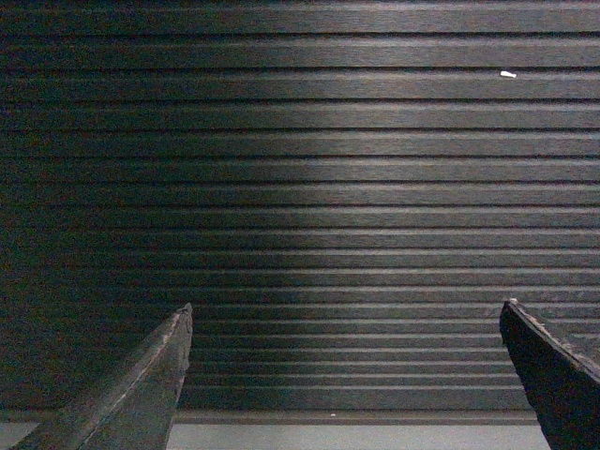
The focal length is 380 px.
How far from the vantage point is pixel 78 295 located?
394 millimetres

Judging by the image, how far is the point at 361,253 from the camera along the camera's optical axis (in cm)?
36.5

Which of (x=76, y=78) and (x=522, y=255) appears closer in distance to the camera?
(x=76, y=78)

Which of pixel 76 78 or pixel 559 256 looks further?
pixel 559 256

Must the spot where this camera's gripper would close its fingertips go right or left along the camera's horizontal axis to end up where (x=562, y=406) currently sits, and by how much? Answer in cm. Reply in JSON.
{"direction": "right", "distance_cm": 4.2}

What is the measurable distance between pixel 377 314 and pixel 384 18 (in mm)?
281

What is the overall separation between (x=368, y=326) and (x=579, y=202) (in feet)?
0.769

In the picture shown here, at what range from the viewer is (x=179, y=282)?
0.390 meters

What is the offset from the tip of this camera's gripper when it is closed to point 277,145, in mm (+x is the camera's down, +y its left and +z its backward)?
(-93, 33, -201)

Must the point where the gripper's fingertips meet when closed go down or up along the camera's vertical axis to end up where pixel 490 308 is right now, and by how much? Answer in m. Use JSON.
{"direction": "down", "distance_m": 0.059}

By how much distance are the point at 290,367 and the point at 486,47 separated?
37.8cm

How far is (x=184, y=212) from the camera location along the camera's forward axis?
34.0 centimetres

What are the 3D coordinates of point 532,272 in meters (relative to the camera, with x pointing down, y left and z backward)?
(0.040, -0.226, -0.376)

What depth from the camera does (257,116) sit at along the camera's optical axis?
0.942ft

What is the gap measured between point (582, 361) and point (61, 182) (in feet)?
1.203

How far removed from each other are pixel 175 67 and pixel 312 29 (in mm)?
103

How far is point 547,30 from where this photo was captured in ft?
0.869

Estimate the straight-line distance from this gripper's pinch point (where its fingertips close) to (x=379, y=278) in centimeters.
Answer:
28.8

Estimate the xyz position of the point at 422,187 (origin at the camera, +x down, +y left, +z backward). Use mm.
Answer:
(-39, -100, -328)

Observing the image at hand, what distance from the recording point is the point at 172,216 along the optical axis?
34.2cm

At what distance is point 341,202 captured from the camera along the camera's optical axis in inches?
13.21

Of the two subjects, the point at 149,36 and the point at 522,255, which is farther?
the point at 522,255

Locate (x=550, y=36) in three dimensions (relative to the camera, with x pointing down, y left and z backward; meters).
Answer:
(-0.140, -0.173, -0.266)

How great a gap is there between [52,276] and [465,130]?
0.413 metres

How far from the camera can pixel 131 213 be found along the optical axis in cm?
34.0
